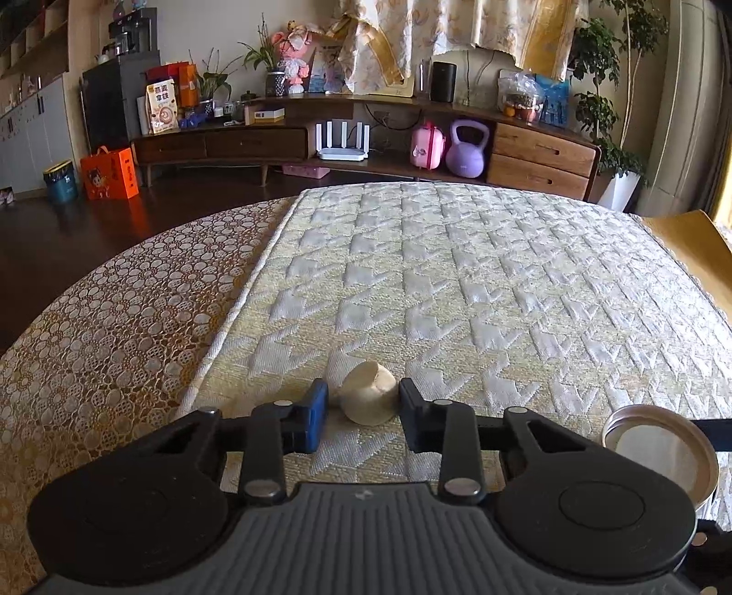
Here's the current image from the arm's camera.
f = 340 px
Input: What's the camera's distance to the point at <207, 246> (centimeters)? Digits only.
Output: 29.0
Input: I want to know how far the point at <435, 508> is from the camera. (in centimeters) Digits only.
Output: 5.5
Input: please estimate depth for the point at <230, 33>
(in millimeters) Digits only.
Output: 1383
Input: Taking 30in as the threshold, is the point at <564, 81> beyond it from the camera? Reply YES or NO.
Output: YES
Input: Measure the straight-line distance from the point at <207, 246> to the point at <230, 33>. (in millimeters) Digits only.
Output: 1951
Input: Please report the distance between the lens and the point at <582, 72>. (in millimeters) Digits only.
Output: 1077
